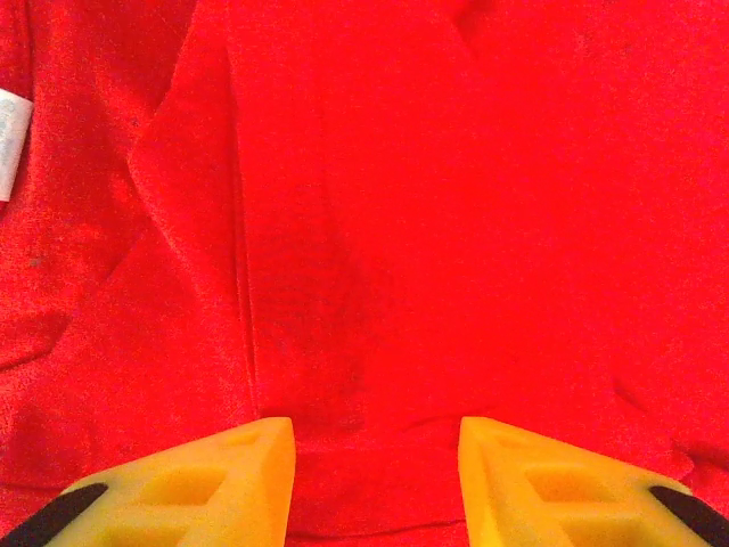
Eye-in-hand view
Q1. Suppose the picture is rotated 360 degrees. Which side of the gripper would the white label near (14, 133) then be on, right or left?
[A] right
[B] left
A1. B

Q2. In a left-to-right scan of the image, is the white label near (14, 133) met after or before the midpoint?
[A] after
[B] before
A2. B

